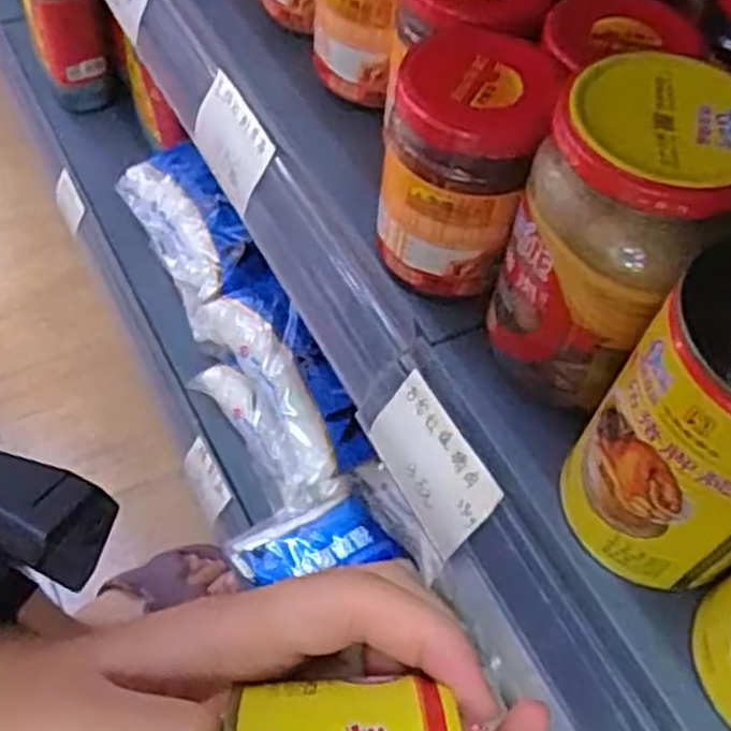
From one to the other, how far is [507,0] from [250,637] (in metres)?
0.290

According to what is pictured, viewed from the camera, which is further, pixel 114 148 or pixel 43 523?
pixel 114 148

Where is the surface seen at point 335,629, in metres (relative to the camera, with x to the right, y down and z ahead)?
(-0.007, 0.062, 0.182)

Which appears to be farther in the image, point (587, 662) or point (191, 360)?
point (191, 360)

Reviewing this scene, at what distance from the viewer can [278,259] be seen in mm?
430

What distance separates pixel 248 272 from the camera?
2.276 feet

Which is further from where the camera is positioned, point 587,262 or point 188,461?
point 188,461

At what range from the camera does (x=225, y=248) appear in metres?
0.715

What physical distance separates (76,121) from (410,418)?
762mm

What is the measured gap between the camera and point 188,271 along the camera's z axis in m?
0.712

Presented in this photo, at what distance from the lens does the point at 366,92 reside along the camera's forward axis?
1.418 feet

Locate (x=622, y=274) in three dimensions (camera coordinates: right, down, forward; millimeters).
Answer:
(84, -29, 270)

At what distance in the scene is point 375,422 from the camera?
1.212ft

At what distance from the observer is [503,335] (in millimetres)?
335

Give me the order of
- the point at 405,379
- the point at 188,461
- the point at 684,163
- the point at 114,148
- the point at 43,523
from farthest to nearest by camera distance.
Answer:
the point at 114,148
the point at 188,461
the point at 405,379
the point at 684,163
the point at 43,523

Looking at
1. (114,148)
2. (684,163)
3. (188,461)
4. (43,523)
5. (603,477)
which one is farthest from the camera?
(114,148)

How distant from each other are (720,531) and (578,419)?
0.082 metres

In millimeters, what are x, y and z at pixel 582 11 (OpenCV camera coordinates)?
(89, -145, 353)

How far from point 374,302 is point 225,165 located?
0.139 m

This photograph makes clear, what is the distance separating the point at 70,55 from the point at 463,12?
74.5 cm

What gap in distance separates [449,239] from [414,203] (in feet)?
0.067

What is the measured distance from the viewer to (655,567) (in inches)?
11.24

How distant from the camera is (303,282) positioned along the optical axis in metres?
0.415
